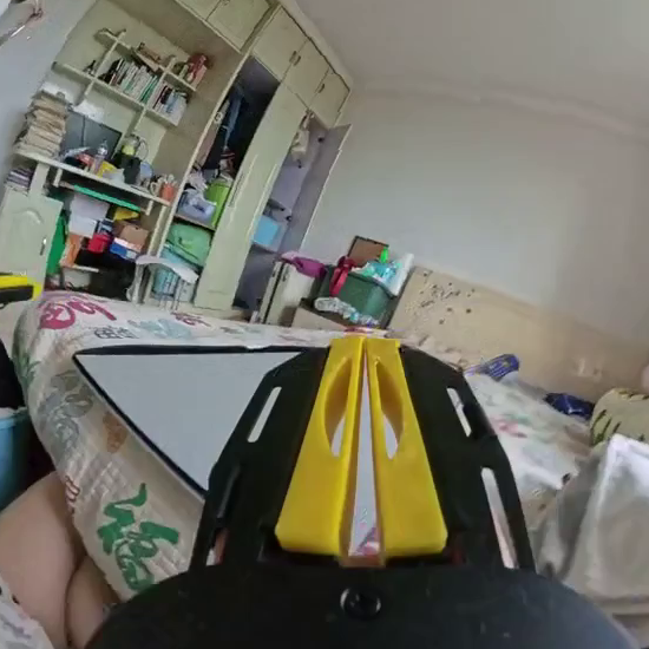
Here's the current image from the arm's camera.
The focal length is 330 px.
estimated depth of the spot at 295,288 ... 4.0 m.
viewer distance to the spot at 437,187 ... 4.0 m.
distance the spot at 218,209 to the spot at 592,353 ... 4.6 m.
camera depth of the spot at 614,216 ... 2.8 m.
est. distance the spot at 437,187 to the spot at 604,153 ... 2.3 m.
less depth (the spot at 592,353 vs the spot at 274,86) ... The spot at 592,353.
